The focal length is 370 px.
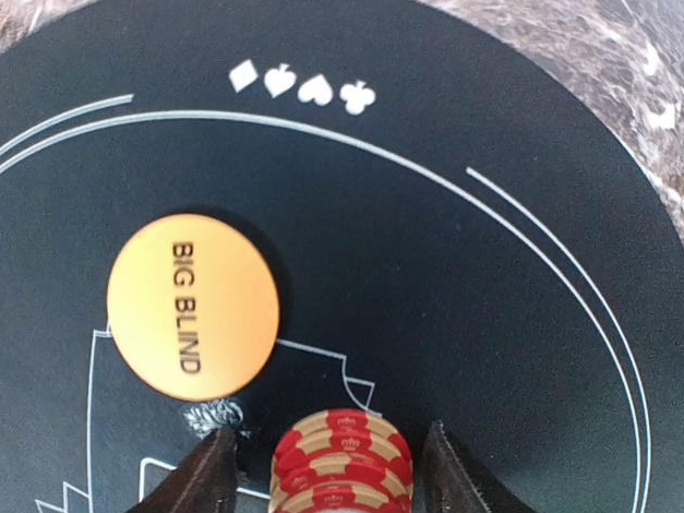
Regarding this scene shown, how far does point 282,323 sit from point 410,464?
54 mm

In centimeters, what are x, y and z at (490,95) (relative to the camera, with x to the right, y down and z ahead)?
(4.4, -4.7, 9.8)

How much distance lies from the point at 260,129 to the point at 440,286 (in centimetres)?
6.4

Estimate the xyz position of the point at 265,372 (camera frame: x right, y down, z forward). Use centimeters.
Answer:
(-2.0, 3.1, 9.5)

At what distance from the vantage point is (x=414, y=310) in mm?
96

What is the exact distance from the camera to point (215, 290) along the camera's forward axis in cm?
9.1

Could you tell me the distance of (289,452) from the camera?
9.0cm

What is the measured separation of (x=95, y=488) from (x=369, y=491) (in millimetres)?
95

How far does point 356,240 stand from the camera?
0.314 feet

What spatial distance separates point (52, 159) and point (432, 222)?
0.12 meters

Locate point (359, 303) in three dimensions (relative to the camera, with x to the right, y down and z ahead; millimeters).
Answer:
(5, 12, 96)

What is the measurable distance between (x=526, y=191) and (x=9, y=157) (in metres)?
0.17

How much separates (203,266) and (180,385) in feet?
0.11

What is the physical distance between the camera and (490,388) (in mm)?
98

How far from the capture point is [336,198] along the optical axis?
96 mm

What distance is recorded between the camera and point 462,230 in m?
0.10

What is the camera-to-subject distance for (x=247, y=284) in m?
0.09

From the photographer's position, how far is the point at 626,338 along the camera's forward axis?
100 mm
